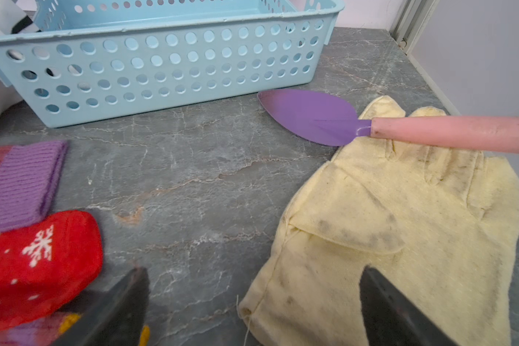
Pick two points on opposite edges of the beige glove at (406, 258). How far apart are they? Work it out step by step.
Actual size ≈ 15.4 cm
Opposite edges: (271, 250), (514, 265)
Size in pixels = √((514 − 271)² + (265 − 250)²) = 243 px
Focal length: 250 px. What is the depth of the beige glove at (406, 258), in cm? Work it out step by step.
Distance from the camera = focal length × actual size / size in pixels = 250 × 15.4 / 243 = 15.8 cm
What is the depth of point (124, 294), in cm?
8.1
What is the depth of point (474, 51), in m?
0.30
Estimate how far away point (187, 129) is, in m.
0.23
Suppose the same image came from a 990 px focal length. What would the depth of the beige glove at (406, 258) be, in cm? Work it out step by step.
Distance from the camera = focal length × actual size / size in pixels = 990 × 15.4 / 243 = 62.7 cm
